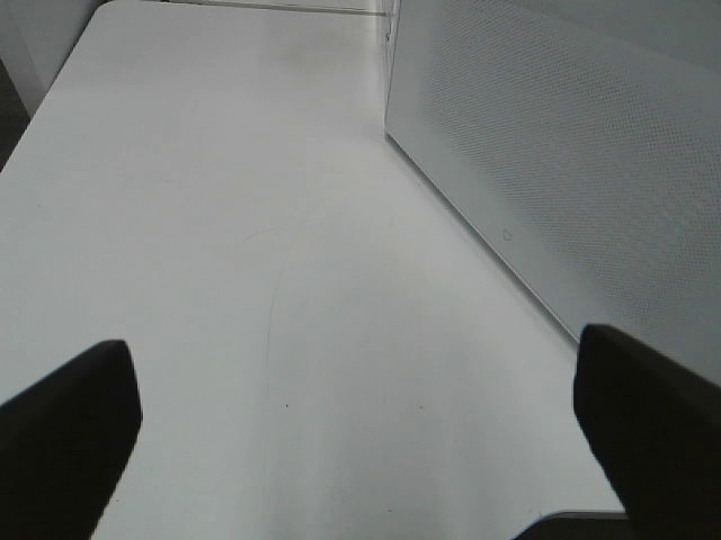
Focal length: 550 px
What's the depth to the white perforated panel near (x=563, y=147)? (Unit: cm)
34.7 cm
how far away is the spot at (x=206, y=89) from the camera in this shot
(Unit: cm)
58.0 cm
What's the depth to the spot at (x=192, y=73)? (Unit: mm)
596 mm
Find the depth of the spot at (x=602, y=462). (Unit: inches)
4.5 in
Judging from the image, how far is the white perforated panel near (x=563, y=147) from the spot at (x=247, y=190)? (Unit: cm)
26.8 cm
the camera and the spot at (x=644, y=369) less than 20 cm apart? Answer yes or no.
yes
